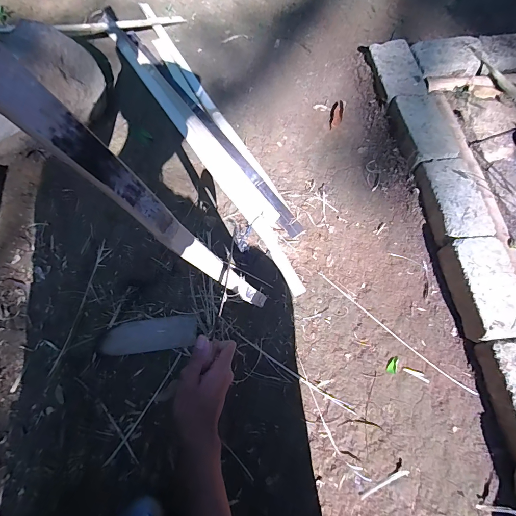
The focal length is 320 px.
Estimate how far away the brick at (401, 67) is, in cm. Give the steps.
Edge pixels: (389, 41), (405, 95)
True span: about 16.1 cm
Apparent span = sqrt((405 - 389)^2 + (95 - 41)^2) = 56 px
Distance = focal length * true span / apparent span = 320 * 16.1 / 56 = 92.0 cm
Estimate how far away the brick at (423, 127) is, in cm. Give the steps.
Edge pixels: (404, 95), (427, 161)
True span: about 18.1 cm
Apparent span = sqrt((427 - 404)^2 + (161 - 95)^2) = 70 px
Distance = focal length * true span / apparent span = 320 * 18.1 / 70 = 82.7 cm
